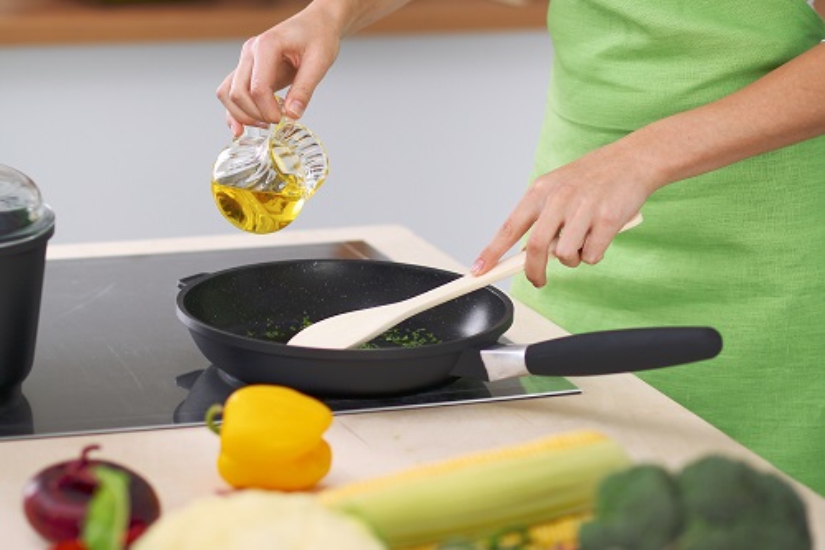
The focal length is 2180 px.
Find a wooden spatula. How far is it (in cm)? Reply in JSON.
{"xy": [400, 311], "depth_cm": 168.2}
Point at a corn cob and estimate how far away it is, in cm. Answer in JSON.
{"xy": [482, 491], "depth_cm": 130.0}
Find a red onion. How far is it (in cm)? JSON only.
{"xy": [75, 496], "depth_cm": 135.3}
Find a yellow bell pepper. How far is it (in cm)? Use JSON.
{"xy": [273, 438], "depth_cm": 142.4}
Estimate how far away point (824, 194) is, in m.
2.00
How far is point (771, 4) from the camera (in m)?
2.00
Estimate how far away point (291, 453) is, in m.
1.43
